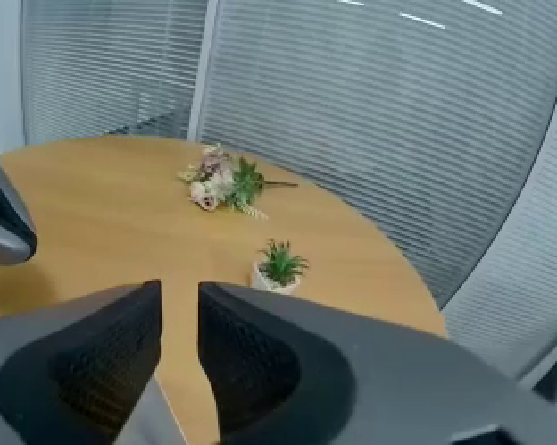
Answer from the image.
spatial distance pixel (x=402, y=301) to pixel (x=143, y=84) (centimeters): 102.8
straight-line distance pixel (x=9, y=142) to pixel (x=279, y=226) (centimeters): 161.6
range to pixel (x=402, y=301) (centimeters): 53.0
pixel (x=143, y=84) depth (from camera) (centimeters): 84.1
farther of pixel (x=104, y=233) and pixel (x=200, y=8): pixel (x=200, y=8)
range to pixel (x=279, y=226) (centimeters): 59.8
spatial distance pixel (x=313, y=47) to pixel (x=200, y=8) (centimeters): 39.5
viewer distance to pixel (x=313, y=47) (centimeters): 71.7
